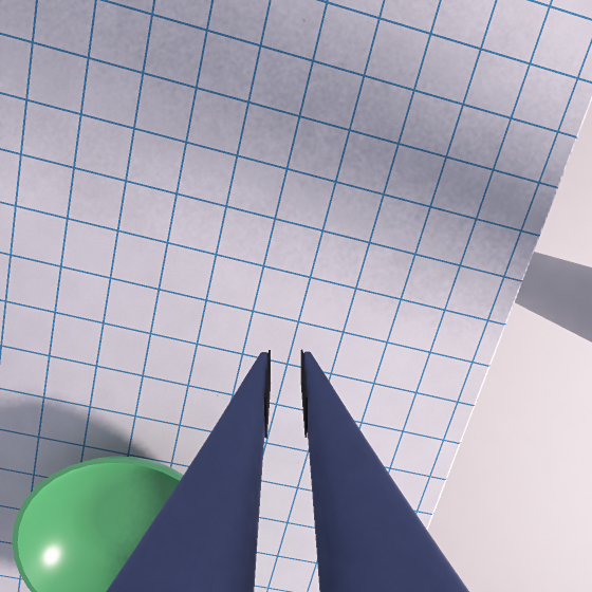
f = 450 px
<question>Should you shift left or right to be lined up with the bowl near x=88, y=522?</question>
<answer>left</answer>
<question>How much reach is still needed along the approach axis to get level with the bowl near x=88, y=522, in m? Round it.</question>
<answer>0.09m</answer>
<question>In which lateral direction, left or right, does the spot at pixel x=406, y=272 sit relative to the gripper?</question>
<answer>right</answer>
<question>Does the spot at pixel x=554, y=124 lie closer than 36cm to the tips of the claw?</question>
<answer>yes</answer>
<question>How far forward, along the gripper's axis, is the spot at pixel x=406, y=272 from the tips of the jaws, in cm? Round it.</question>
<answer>10cm</answer>
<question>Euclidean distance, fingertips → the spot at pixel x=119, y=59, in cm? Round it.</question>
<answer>18cm</answer>
